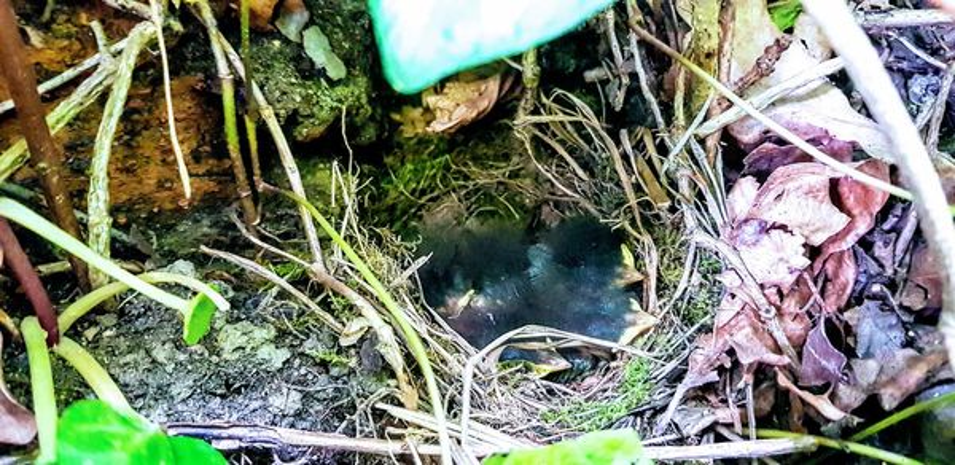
<question>Now find how far the twig seen at (293, 440) is from the thin stick seen at (771, 121). [inches] Answer in JSON.</question>
<answer>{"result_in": 6.7}</answer>
<question>In this image, is the twig seen at (293, 440) over 30 inches away from the camera? Answer in JSON.</question>
<answer>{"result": false}</answer>
<question>Find the depth of the thin stick seen at (771, 121). [inches] Answer in JSON.</question>
<answer>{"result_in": 15.5}</answer>
